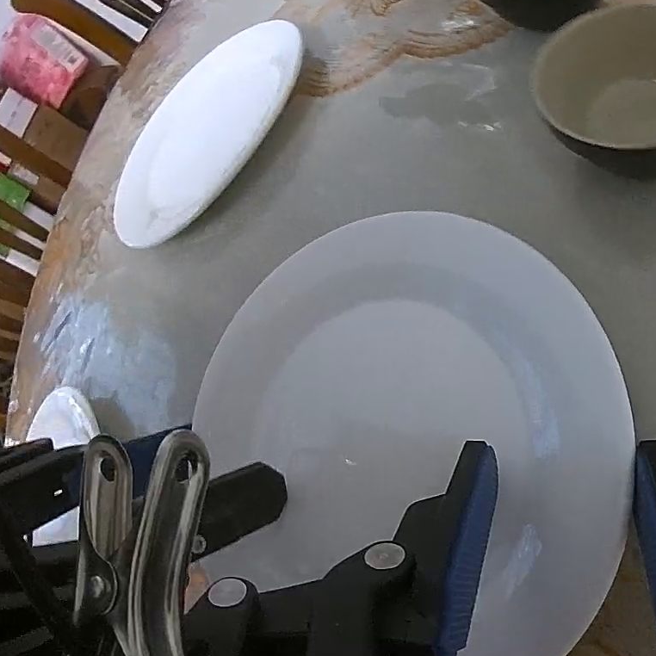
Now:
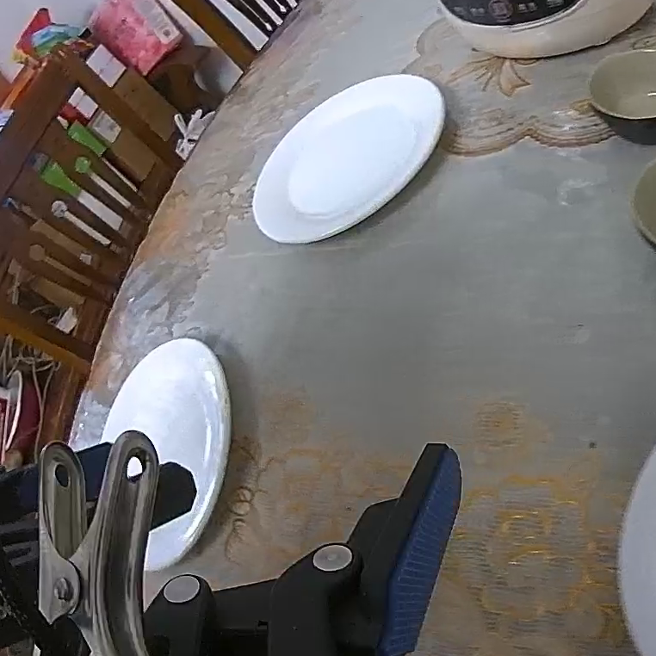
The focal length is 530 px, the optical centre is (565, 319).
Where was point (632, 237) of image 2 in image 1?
[550, 146]
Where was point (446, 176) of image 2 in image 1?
[312, 123]
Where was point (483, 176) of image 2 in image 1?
[355, 112]
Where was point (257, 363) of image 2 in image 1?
[134, 402]
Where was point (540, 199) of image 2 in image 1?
[423, 123]
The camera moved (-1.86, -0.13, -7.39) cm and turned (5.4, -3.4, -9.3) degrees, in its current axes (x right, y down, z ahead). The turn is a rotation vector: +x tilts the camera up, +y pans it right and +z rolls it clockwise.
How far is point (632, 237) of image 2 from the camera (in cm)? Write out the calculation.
Same point in image 1: (550, 146)
Lens distortion: too large to triangulate
Depth by eye ≈ 25.0 cm
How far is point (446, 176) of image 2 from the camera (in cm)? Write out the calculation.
Same point in image 1: (312, 123)
Lens distortion: too large to triangulate
Depth by eye ≈ 29.8 cm
